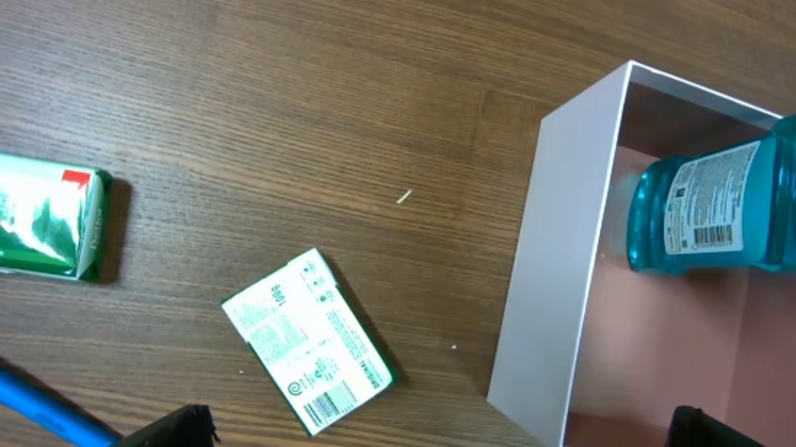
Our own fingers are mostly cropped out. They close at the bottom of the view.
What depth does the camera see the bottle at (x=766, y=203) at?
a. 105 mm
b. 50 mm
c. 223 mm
c.

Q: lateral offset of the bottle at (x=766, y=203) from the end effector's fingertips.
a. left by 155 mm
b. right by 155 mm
b.

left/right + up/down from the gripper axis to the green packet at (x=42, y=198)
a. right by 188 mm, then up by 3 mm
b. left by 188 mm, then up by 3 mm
b.

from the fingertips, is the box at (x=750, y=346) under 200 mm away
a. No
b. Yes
a.

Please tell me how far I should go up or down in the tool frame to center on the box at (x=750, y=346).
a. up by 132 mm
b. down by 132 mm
b.

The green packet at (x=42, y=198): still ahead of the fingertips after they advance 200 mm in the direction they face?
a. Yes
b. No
b.

